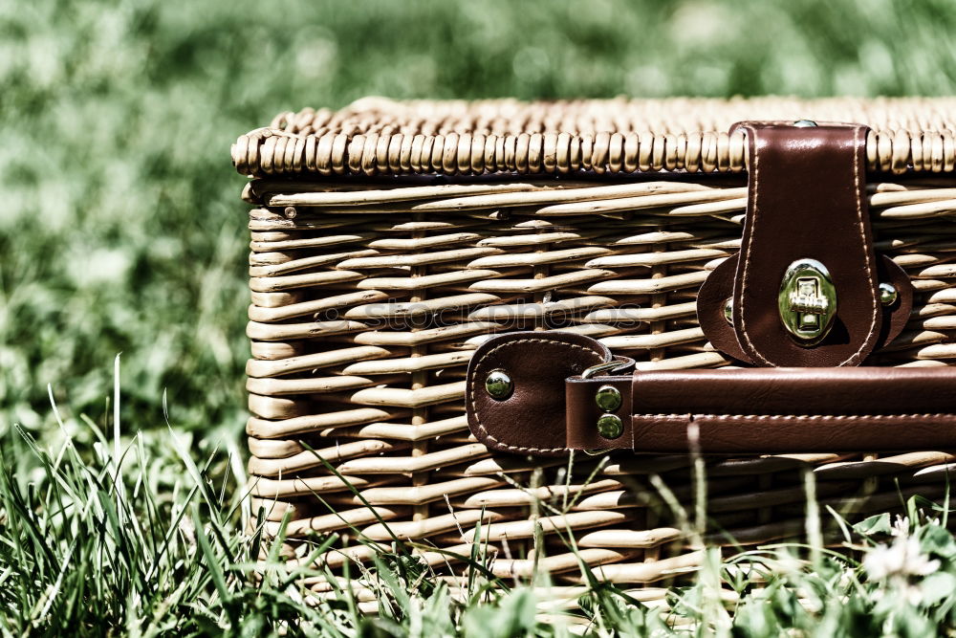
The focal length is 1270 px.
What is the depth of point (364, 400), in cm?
45.0
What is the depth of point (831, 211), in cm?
42.6
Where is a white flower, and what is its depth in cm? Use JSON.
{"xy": [899, 560], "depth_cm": 38.4}
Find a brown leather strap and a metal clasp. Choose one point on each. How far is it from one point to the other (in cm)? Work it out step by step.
Brown leather strap: pixel (793, 232), depth ≈ 42.9 cm
Metal clasp: pixel (807, 301), depth ≈ 43.0 cm
Difference in the image plane ≈ 2.4 cm
Depth difference = 43.0 − 42.9 = 0.1 cm
Distance = √(difference in the image plane² + depth difference²) = √(2.4² + 0.1²) = 2.4 cm
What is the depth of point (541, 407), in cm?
44.5
